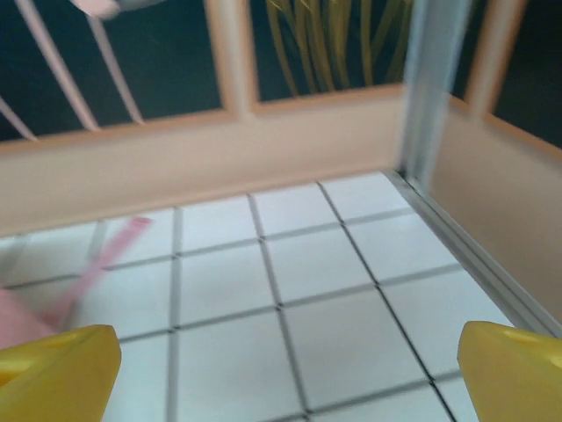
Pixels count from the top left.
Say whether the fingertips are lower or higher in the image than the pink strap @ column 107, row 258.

lower

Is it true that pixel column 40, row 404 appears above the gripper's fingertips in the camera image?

no

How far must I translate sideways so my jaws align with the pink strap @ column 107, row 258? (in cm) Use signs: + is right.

-20.5

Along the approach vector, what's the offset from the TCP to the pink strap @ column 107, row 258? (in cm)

26.9

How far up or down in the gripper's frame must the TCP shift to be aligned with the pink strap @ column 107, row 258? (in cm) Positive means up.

-15.2

